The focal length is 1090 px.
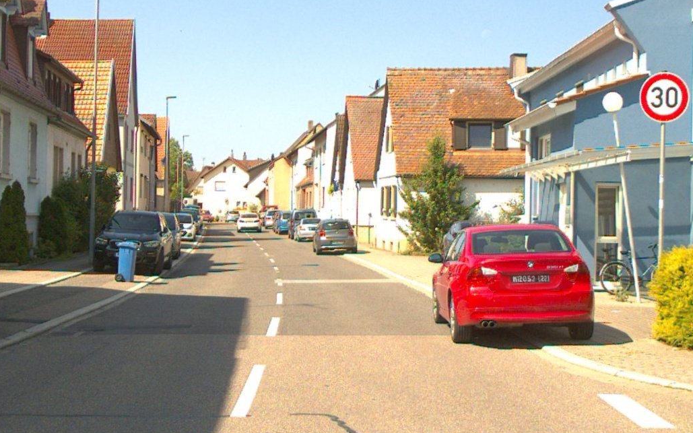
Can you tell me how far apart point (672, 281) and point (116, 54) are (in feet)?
172

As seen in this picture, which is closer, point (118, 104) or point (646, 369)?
point (646, 369)

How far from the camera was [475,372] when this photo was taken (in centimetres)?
1141

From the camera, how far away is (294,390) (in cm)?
988

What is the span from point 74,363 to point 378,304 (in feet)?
33.5

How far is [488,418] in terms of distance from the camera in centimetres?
876

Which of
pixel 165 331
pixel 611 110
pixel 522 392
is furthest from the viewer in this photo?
pixel 611 110

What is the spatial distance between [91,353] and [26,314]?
4725 mm

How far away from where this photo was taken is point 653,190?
77.5 feet

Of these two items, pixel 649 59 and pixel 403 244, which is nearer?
pixel 649 59

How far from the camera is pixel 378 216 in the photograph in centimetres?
5179

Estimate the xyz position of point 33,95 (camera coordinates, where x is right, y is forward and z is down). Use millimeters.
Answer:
(-9446, 32327, -3470)

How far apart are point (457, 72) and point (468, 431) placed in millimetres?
41349

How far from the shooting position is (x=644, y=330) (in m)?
15.9

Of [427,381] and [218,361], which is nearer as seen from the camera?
[427,381]

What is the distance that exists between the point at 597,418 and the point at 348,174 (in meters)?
55.0

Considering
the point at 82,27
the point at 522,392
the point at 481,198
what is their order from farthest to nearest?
the point at 82,27 → the point at 481,198 → the point at 522,392

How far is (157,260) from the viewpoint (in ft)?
97.2

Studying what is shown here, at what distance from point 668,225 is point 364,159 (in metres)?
37.0

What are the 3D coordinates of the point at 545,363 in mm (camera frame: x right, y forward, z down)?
(2187, 12090, 1546)

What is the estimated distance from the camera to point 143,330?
1542 cm

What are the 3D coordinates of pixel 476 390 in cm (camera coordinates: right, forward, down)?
(120, 1014, 153)

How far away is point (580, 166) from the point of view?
22678mm
